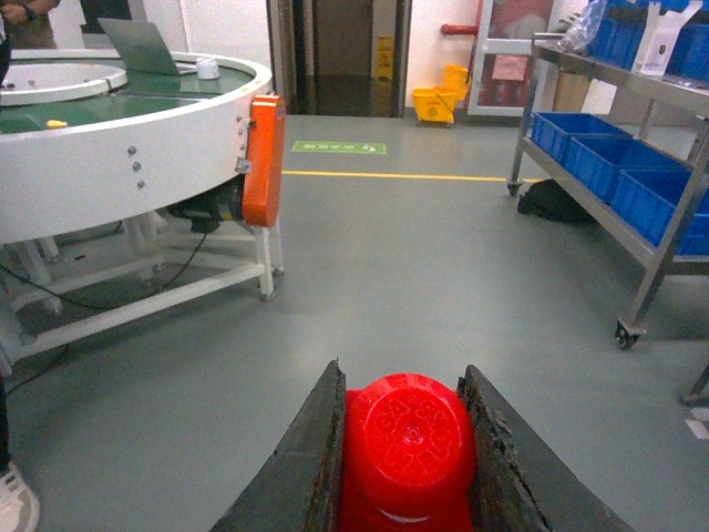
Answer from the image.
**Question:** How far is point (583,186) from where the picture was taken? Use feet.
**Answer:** 6.7

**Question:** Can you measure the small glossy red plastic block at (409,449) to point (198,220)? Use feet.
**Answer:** 5.3

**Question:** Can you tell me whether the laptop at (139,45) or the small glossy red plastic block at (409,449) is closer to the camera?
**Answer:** small glossy red plastic block

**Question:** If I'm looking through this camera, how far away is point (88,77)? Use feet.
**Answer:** 5.7

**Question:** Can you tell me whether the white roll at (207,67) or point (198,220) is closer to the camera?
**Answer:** point (198,220)

